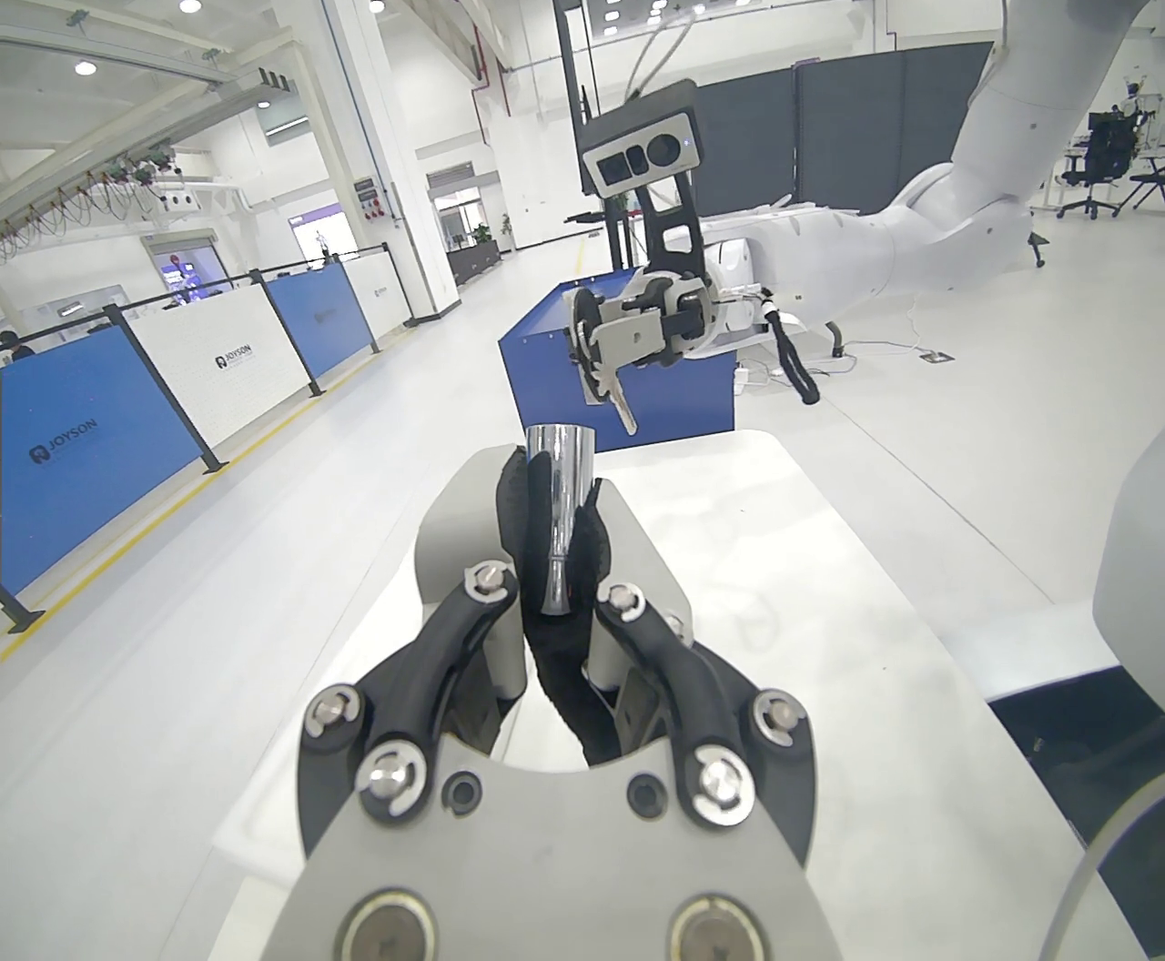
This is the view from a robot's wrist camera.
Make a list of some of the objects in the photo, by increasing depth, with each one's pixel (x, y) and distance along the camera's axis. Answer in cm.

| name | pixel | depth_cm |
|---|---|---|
| blue barrier panel | [685, 399] | 78.0 |
| dark gray partition screen | [939, 82] | 283.7 |
| dark gray partition screen | [850, 110] | 303.5 |
| dark gray partition screen | [747, 126] | 318.9 |
| white barrier panel | [227, 359] | 337.5 |
| blue barrier panel | [320, 309] | 443.7 |
| white barrier panel | [373, 278] | 535.1 |

